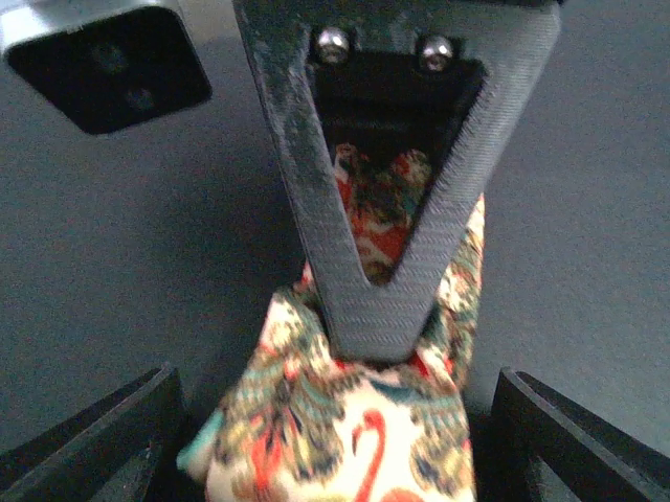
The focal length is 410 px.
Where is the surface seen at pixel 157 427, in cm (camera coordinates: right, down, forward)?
(-3.8, 3.7, 8.6)

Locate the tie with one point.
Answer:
[345,439]

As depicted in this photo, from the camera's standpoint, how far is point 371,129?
112mm

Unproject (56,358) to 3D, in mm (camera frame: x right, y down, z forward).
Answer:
(-74, 28, 108)

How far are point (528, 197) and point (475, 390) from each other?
0.246ft

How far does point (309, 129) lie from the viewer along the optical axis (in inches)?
3.22

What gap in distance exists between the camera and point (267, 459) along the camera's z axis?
0.07m

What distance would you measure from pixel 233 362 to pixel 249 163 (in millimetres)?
78

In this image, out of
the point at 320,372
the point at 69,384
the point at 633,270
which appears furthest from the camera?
the point at 633,270

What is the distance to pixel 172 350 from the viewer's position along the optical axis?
109mm

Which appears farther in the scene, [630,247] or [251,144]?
[251,144]

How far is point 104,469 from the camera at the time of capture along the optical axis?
6.8 centimetres

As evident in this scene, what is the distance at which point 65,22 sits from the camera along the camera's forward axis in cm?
8.5

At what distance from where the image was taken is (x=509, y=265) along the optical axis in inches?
4.95

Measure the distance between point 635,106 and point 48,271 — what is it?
0.771ft

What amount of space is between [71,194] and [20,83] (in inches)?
3.43

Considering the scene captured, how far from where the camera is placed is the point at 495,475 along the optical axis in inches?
3.59

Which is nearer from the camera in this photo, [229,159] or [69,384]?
[69,384]
